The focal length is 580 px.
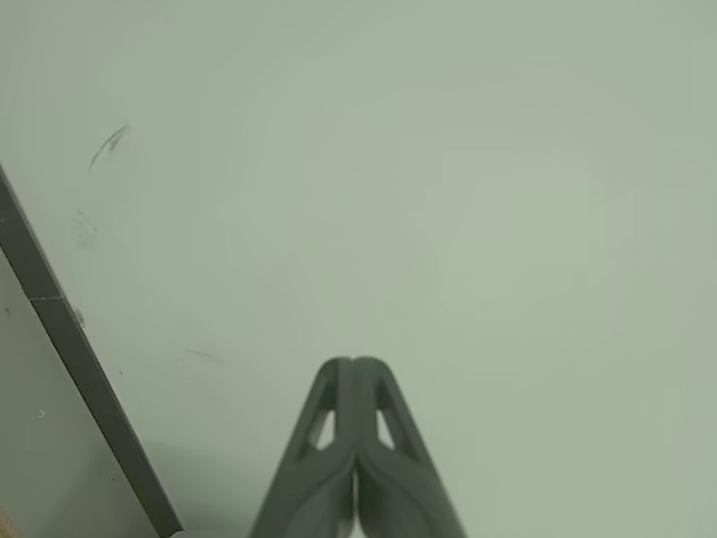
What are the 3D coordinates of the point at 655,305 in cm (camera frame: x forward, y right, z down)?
(55.9, 29.5, 3.6)

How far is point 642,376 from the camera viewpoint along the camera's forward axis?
0.600 meters

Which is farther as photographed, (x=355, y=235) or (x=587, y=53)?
(x=355, y=235)

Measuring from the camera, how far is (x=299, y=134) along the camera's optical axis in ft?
1.709

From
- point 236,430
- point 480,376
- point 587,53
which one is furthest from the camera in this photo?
point 236,430

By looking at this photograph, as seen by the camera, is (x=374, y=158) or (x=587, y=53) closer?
(x=587, y=53)

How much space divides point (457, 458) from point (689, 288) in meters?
0.330

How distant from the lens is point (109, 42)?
50.0cm

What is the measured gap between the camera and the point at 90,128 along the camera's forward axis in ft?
1.777

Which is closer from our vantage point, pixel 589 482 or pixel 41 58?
pixel 41 58

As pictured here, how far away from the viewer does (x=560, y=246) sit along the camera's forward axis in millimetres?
542

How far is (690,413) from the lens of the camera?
0.615 meters

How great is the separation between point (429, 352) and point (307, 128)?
272 mm

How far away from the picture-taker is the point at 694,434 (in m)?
0.627

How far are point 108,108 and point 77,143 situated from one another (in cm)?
5.2

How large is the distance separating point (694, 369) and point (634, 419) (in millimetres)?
87

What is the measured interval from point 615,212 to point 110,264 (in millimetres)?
514

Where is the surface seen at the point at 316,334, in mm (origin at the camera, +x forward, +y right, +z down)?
(630, -45, 73)

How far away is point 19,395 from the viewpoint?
24.15 inches

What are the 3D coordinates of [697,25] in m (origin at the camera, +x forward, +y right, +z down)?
(0.435, 0.262, -0.189)

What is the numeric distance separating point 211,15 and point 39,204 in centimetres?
27.5

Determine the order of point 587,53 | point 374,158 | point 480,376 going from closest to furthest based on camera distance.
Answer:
1. point 587,53
2. point 374,158
3. point 480,376

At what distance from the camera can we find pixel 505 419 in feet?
2.147
